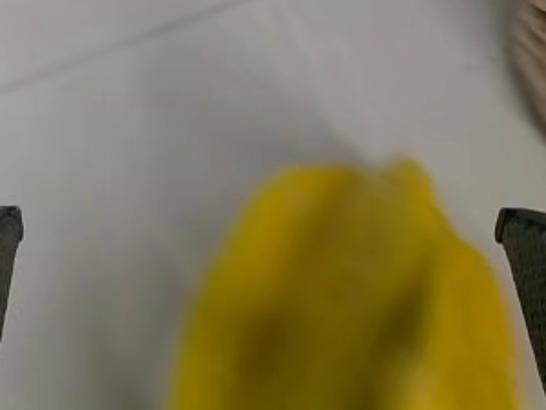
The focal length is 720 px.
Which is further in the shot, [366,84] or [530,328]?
[366,84]

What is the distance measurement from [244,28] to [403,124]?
0.064 m

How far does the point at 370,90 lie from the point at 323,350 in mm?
111

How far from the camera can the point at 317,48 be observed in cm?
22.5

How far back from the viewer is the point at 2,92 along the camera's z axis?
222 mm

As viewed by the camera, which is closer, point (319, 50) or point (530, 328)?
point (530, 328)

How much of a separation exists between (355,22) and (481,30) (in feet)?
0.124

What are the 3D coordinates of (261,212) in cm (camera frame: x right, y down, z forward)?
(-0.3, 0.1, 14.2)

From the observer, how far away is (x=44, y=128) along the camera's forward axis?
21.2cm

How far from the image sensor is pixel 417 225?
0.139 m

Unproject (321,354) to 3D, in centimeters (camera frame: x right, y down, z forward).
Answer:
(0.8, 2.5, 12.1)

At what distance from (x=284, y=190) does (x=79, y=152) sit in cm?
8.5

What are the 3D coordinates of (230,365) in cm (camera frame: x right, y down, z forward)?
(-0.7, 2.7, 12.2)

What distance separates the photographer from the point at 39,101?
21.9 centimetres

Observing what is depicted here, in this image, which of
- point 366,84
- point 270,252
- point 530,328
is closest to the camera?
point 530,328

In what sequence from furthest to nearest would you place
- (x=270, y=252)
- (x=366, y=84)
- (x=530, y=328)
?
(x=366, y=84)
(x=270, y=252)
(x=530, y=328)

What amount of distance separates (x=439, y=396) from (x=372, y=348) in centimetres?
1.3

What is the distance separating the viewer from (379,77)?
0.216 metres

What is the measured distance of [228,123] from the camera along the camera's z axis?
0.209 meters

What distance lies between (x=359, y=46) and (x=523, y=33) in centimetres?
4.8

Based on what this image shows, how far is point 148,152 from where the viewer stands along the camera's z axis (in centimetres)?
20.4

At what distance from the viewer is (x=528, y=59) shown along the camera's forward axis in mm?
197
